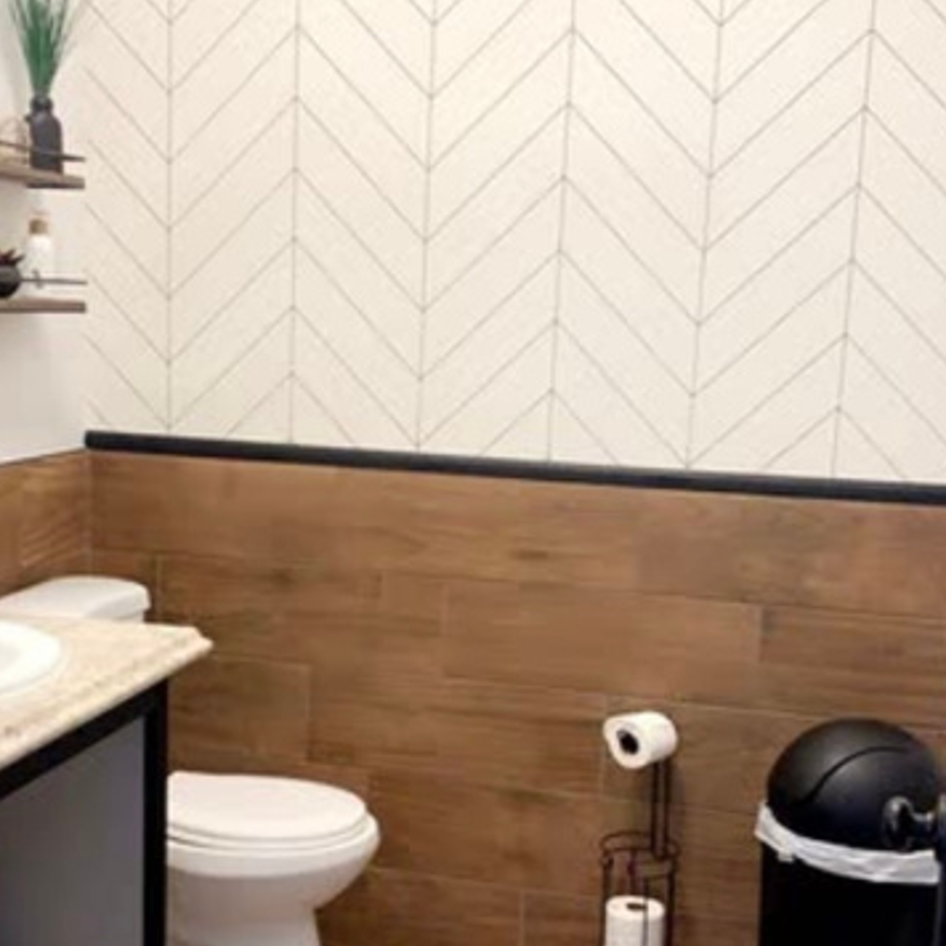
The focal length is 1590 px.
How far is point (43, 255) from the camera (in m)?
2.87
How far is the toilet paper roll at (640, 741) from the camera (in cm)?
297.3
